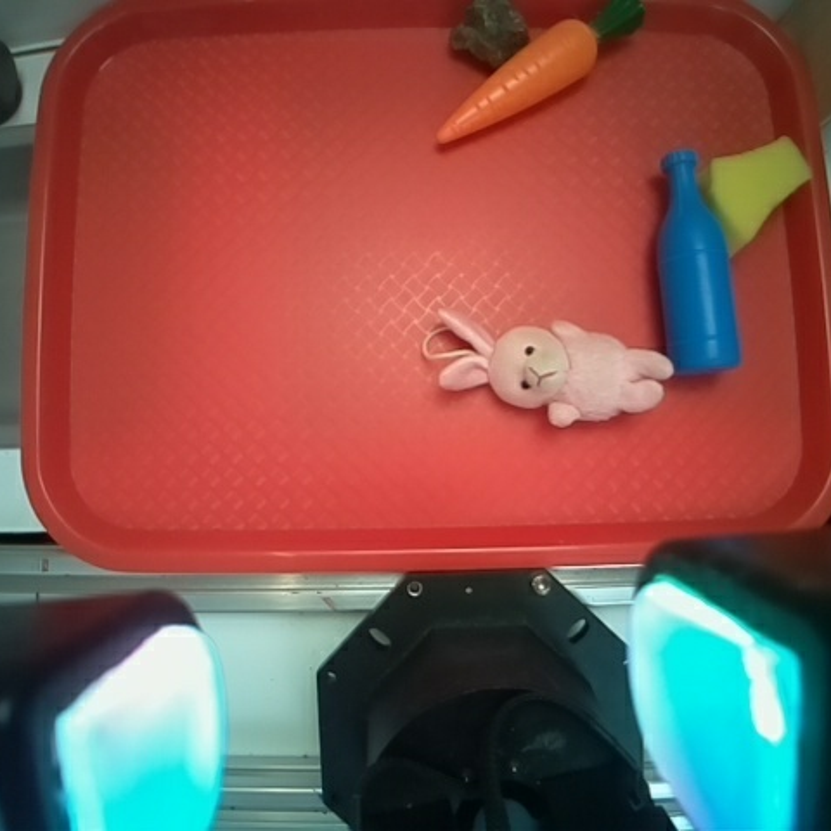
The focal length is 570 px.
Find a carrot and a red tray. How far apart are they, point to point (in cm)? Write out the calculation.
Carrot: pixel (528, 73), depth ≈ 27.8 cm
Red tray: pixel (250, 347), depth ≈ 28.6 cm
Gap across the image ≈ 19.5 cm
Depth gap = 28.6 − 27.8 = 0.8 cm
Total distance = √(gap across the image² + depth gap²) = √(19.5² + 0.8²) = 19.5 cm
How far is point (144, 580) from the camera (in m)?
0.28
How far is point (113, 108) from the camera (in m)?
0.29
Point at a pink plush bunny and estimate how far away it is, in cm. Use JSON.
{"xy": [561, 369], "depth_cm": 25.6}
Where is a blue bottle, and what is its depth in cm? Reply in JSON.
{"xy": [693, 276], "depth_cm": 26.5}
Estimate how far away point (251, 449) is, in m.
0.28
